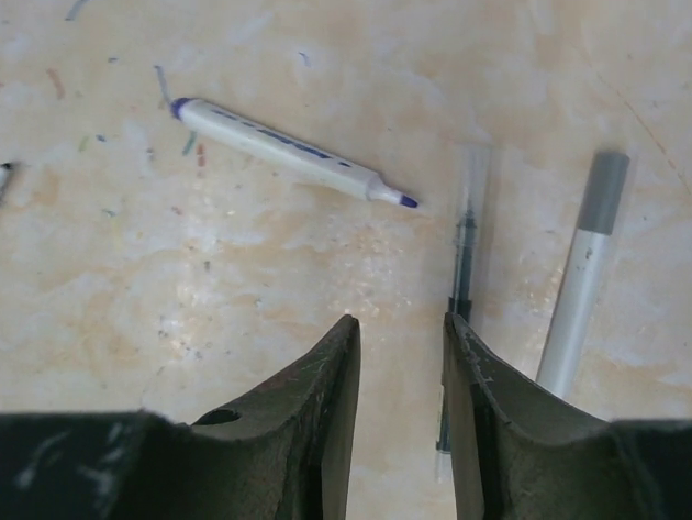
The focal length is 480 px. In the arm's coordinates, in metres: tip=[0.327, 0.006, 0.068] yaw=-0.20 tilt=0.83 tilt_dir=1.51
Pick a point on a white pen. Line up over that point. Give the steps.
White pen: at (210, 119)
Spot straight below the gripper: (423, 301)
Offset right in the image ~ -0.089 m
Offset up in the image ~ 0.076 m
Image right, in the arm's axes = (cos(yaw), sin(yaw)) = (cos(-0.20), sin(-0.20)) = (0.980, -0.199)
Image up, in the arm's axes = (-sin(yaw), cos(yaw)) = (0.199, 0.980)
Move = offset right * image right + offset up * image up = -0.089 * (0.980, -0.199) + 0.076 * (0.199, 0.980) = (-0.072, 0.092) m
Goal = tip + move = (0.327, 0.006) + (-0.072, 0.092) = (0.255, 0.098) m
Length of the move = sqrt((-0.072)**2 + 0.092**2) = 0.117 m
Lined up already (within 0.02 m)? 0.117 >= 0.02, so no
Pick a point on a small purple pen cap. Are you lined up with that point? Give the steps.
Small purple pen cap: at (177, 104)
Spot straight below the gripper: (423, 301)
Offset right in the image ~ -0.102 m
Offset up in the image ~ 0.082 m
Image right, in the arm's axes = (cos(yaw), sin(yaw)) = (cos(-0.20), sin(-0.20)) = (0.980, -0.199)
Image up, in the arm's axes = (-sin(yaw), cos(yaw)) = (0.199, 0.980)
Move = offset right * image right + offset up * image up = -0.102 * (0.980, -0.199) + 0.082 * (0.199, 0.980) = (-0.084, 0.101) m
Goal = tip + move = (0.327, 0.006) + (-0.084, 0.101) = (0.243, 0.107) m
Length of the move = sqrt((-0.084)**2 + 0.101**2) = 0.131 m
Lined up (within 0.02 m)? 0.131 >= 0.02, so no
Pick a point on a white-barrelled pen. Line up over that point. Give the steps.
White-barrelled pen: at (588, 256)
Spot straight below the gripper: (423, 301)
Offset right in the image ~ 0.065 m
Offset up in the image ~ 0.020 m
Image right, in the arm's axes = (cos(yaw), sin(yaw)) = (cos(-0.20), sin(-0.20)) = (0.980, -0.199)
Image up, in the arm's axes = (-sin(yaw), cos(yaw)) = (0.199, 0.980)
Move = offset right * image right + offset up * image up = 0.065 * (0.980, -0.199) + 0.020 * (0.199, 0.980) = (0.068, 0.007) m
Goal = tip + move = (0.327, 0.006) + (0.068, 0.007) = (0.395, 0.013) m
Length of the move = sqrt(0.068**2 + 0.007**2) = 0.068 m
Lined up already (within 0.02 m)? 0.068 >= 0.02, so no
